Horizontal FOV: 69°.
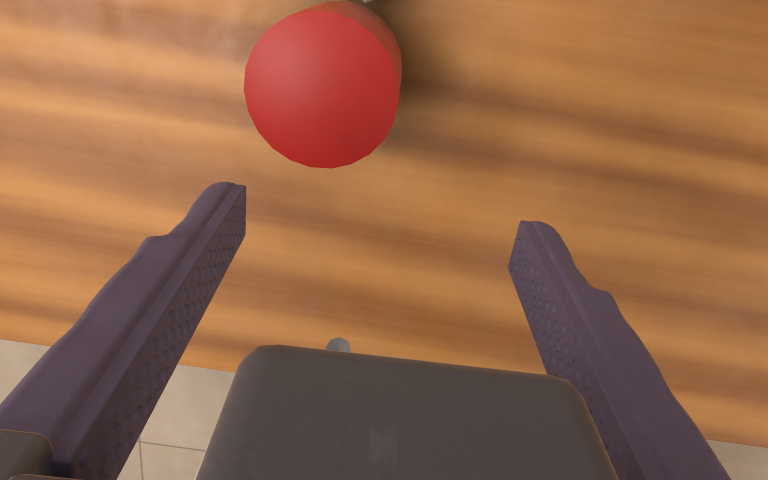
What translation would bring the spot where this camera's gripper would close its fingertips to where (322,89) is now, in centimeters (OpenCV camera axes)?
(-2.6, -6.2, 7.6)

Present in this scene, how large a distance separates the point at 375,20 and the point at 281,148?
8.3cm

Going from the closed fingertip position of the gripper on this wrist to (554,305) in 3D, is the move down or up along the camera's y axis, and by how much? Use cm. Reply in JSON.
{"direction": "down", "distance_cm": 1.9}

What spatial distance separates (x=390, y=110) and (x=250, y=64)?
65 millimetres

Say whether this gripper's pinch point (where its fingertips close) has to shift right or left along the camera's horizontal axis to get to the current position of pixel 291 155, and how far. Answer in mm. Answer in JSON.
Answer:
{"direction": "left", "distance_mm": 43}

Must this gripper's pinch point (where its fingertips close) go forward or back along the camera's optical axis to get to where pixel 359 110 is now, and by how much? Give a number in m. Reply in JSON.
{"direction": "forward", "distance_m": 0.079}

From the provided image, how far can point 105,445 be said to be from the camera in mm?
83

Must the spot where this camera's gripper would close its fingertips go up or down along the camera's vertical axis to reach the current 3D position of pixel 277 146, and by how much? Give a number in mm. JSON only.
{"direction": "up", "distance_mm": 40}

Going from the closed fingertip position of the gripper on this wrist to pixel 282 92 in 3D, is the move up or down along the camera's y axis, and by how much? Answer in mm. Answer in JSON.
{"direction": "up", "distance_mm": 61}

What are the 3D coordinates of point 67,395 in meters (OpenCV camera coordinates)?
(-0.047, 0.023, 0.082)

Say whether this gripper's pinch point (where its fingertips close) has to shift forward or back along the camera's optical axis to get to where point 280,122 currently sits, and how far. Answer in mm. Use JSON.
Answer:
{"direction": "forward", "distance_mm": 84}

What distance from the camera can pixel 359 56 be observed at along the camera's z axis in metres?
0.239

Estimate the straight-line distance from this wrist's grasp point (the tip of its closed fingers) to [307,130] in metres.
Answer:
0.102

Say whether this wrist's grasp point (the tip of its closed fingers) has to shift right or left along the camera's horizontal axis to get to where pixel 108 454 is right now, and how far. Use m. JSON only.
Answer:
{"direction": "left", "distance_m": 0.041}

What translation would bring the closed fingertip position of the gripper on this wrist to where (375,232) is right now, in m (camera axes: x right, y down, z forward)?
(-0.005, -0.001, 0.199)

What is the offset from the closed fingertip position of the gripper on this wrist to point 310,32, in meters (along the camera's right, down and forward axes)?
(-0.030, -0.084, 0.068)

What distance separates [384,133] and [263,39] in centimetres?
6.6

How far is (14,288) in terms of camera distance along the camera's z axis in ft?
1.318

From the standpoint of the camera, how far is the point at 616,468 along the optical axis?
0.304 feet

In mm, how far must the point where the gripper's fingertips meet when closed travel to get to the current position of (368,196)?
190
